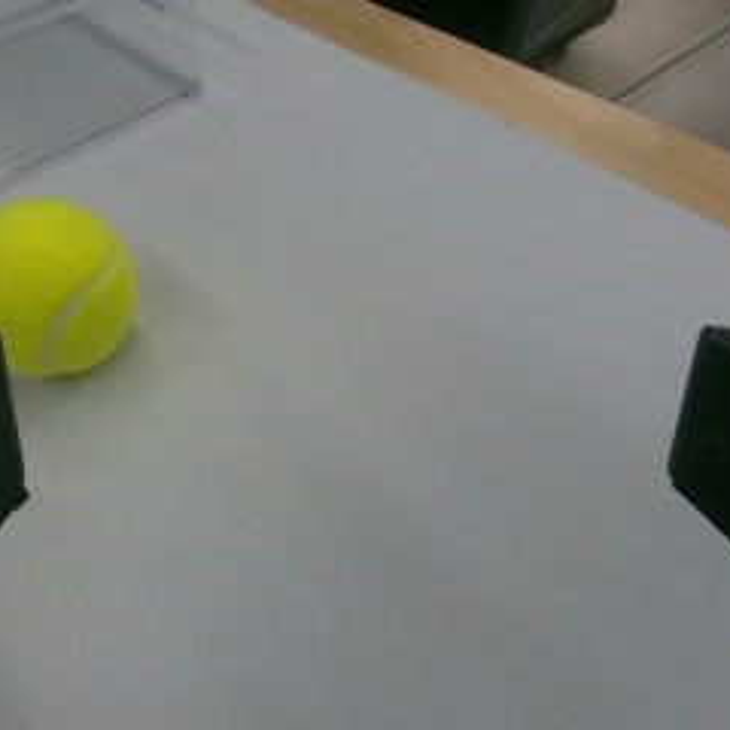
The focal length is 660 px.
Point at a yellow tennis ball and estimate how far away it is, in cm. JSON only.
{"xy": [41, 266], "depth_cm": 22.4}
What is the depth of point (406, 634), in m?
0.201
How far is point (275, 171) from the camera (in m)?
0.354
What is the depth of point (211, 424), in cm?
25.2
